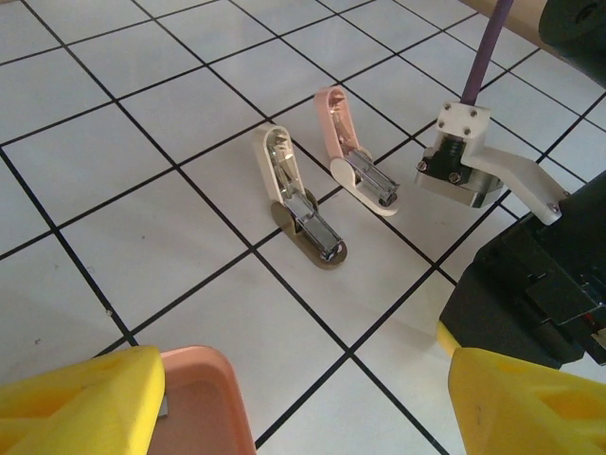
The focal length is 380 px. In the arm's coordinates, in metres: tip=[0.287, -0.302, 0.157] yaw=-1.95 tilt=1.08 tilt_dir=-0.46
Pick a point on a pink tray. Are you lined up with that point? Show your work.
Pink tray: at (204, 403)
Where the gripper would land if it went straight down: (267, 435)
Gap right in the picture ≈ -0.037 m
Gap up in the picture ≈ 0.015 m
Picture right, in the arm's axes = (cos(yaw), sin(yaw)) = (cos(-1.95), sin(-1.95)) = (-0.370, -0.929)
Picture up, in the arm's axes = (-sin(yaw), cos(yaw)) = (0.929, -0.370)
Move = gap right × picture right + gap up × picture up = -0.037 × (-0.370, -0.929) + 0.015 × (0.929, -0.370) = (0.028, 0.029) m
Target = tip + move = (0.287, -0.302) + (0.028, 0.029) = (0.315, -0.273) m
Length of the move = √(0.028² + 0.029²) = 0.040 m
Lined up (within 0.02 m)? 0.040 ≥ 0.02, so no
